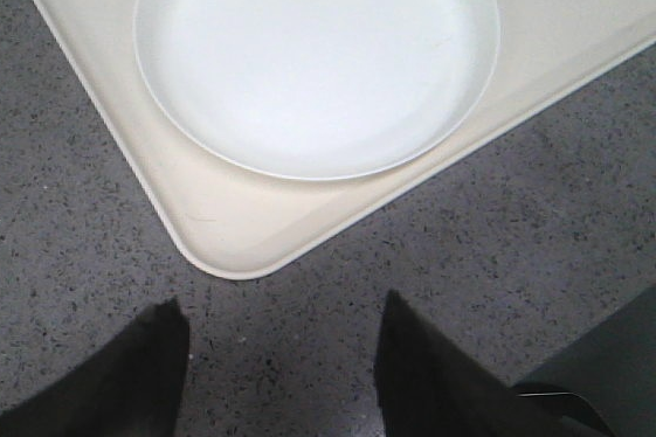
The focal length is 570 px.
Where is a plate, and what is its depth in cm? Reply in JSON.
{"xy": [306, 70], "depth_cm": 30.3}
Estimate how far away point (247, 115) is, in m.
0.29
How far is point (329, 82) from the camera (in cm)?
30.0
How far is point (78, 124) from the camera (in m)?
0.30
